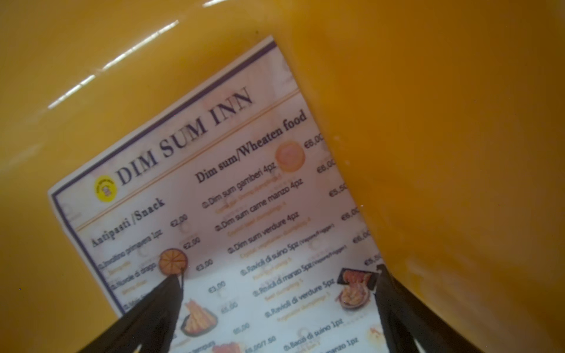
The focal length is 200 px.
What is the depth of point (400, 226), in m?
0.095
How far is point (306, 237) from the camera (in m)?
0.097
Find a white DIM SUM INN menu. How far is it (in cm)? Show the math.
Position in the image: (216, 200)
Edges: (111, 304), (346, 185)
Size in pixels = √((346 − 111)² + (304 − 185)²) = 263 px
Actual size ≈ 13.8 cm
Distance = focal length × actual size / size in pixels = 200 × 13.8 / 263 = 10.5 cm
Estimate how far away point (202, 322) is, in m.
0.107
